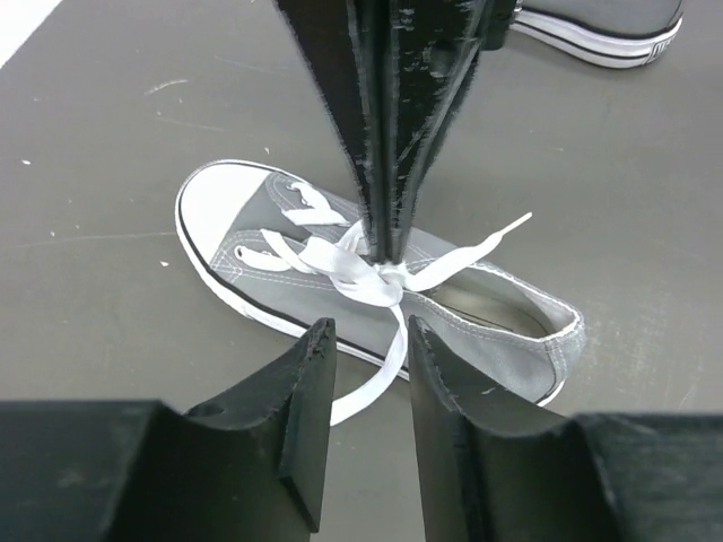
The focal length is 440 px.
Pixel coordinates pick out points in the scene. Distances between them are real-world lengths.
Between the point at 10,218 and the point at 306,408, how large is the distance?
39.6 centimetres

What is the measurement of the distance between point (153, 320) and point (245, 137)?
157 millimetres

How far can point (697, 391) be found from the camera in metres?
0.23

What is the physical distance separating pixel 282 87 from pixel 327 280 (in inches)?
8.07

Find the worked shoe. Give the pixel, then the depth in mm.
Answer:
(220, 206), 269 mm

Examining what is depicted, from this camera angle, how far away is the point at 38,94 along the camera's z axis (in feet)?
1.36

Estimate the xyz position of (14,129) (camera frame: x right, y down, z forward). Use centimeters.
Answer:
(-32.4, -13.1, 40.0)

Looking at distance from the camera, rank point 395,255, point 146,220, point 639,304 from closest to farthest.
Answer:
point 395,255 < point 639,304 < point 146,220

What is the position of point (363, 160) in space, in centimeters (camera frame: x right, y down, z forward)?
(-0.1, -3.3, 13.1)

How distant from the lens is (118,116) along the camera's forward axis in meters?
0.38

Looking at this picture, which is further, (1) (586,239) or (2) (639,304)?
(1) (586,239)

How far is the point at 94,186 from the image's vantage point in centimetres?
35.4

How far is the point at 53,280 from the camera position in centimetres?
32.3

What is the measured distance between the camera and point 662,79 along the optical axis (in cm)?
30.8

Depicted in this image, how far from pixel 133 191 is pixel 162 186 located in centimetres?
2.4

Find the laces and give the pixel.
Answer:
[339, 262]

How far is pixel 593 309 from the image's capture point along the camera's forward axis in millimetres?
253

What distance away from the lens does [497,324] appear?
0.24m

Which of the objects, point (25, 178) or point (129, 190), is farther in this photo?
point (25, 178)
